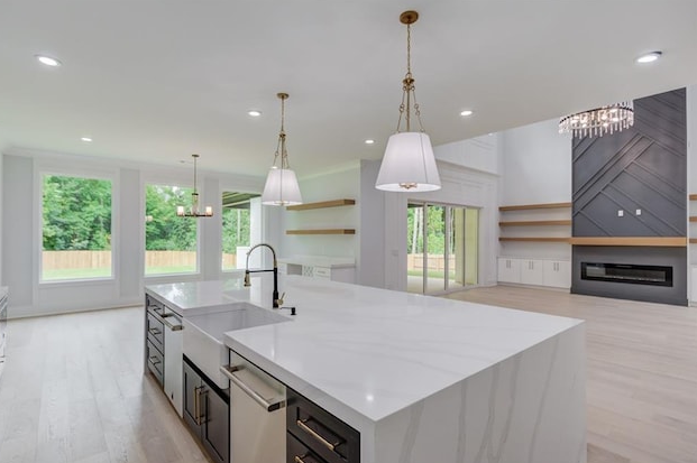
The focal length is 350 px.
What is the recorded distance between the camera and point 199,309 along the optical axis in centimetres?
225

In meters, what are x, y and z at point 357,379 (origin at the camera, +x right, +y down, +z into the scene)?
(0.03, 0.48, 1.11)

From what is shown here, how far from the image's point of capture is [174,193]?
22.7 feet

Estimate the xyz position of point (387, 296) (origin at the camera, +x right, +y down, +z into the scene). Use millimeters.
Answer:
(296, 491, 2609)

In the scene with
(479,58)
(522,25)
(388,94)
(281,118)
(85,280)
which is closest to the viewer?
(522,25)

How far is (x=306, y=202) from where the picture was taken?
7.63 metres

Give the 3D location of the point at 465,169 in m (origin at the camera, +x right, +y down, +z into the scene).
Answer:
(2.70, -1.43, 8.05)

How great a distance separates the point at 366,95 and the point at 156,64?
5.85ft

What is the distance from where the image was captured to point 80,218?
589 centimetres

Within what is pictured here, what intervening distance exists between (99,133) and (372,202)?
13.6ft

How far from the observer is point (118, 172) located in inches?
243

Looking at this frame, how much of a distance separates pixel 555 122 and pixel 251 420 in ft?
30.9

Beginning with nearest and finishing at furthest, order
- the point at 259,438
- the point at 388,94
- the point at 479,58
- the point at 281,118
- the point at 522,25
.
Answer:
the point at 259,438
the point at 522,25
the point at 479,58
the point at 388,94
the point at 281,118

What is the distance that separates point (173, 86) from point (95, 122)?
1763 millimetres

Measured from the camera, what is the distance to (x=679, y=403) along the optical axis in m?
2.72

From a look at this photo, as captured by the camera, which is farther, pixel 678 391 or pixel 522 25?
pixel 678 391

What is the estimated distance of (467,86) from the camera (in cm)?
311

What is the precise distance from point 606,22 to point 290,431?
282cm

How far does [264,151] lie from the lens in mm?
5542

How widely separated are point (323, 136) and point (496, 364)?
396cm

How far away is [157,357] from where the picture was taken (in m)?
2.85

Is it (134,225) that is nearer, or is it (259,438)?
(259,438)

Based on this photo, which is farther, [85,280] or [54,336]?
[85,280]
